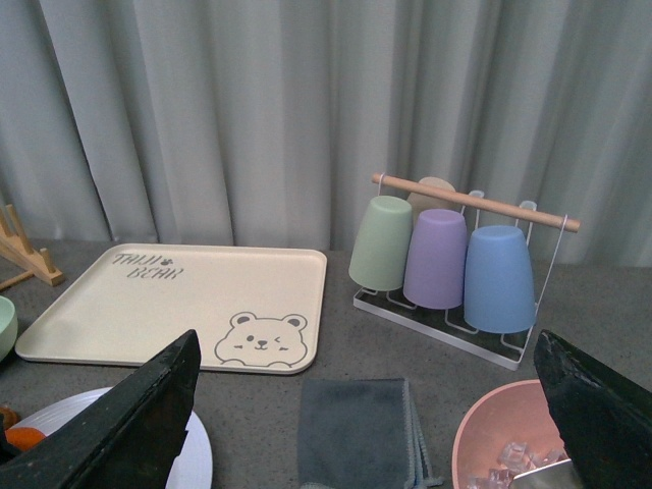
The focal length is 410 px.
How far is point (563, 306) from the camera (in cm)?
60.0
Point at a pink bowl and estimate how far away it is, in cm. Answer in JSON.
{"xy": [520, 399], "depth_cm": 34.5}
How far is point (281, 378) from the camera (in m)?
0.472
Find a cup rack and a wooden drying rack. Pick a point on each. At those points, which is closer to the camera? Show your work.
Cup rack: at (446, 326), depth ≈ 53.7 cm
Wooden drying rack: at (564, 223), depth ≈ 43.2 cm
Depths: 43.2 < 53.7
Answer: wooden drying rack
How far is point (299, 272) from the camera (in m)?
0.665
